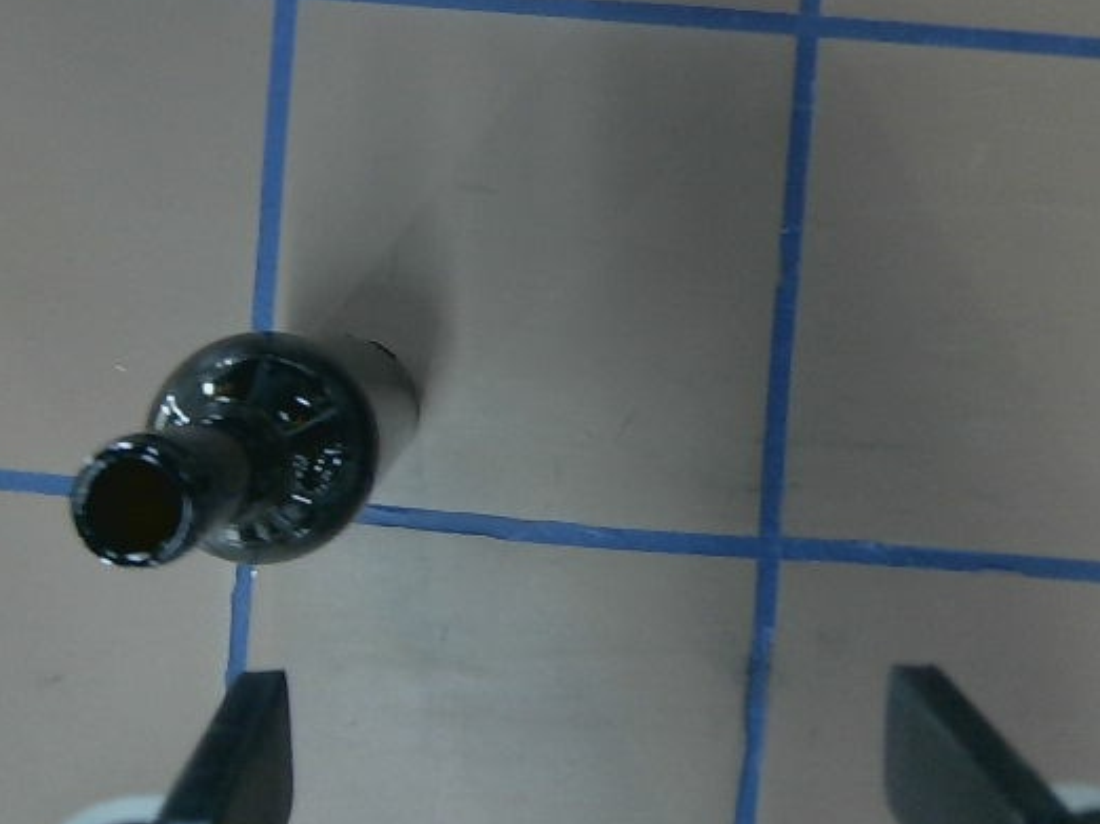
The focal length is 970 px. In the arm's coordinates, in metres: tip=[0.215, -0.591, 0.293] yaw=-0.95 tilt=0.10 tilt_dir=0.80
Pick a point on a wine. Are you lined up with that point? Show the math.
Wine: at (281, 441)
Going straight down, the gripper lands at: (544, 459)
Error right in the image ≈ -0.078 m
Error up in the image ≈ 0.029 m
Image right, in the arm's axes = (cos(yaw), sin(yaw)) = (cos(-0.95), sin(-0.95)) = (0.582, -0.813)
Image up, in the arm's axes = (-sin(yaw), cos(yaw)) = (0.813, 0.582)
Move = error right × image right + error up × image up = -0.078 × (0.582, -0.813) + 0.029 × (0.813, 0.582) = (-0.022, 0.080) m
Goal = tip + move = (0.215, -0.591) + (-0.022, 0.080) = (0.193, -0.511) m
Distance to move = √((-0.022)² + 0.080²) = 0.083 m
Lined up (within 0.02 m)? 0.083 ≥ 0.02, so no
